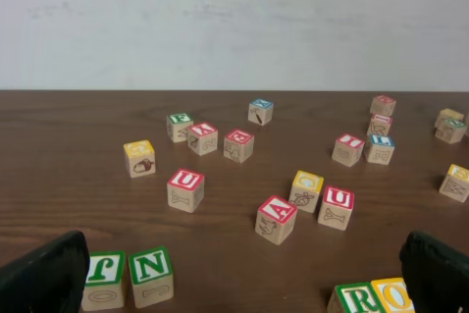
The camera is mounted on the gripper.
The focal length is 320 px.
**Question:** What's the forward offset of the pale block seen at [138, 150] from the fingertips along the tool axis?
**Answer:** approximately 10.0 in

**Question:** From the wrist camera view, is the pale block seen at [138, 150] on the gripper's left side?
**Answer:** yep

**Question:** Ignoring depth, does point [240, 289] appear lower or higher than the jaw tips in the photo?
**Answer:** lower

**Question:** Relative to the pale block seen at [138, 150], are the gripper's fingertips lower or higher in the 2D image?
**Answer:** lower

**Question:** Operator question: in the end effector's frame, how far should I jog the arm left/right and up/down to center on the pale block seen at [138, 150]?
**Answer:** left by 4.8 in, then down by 4.2 in

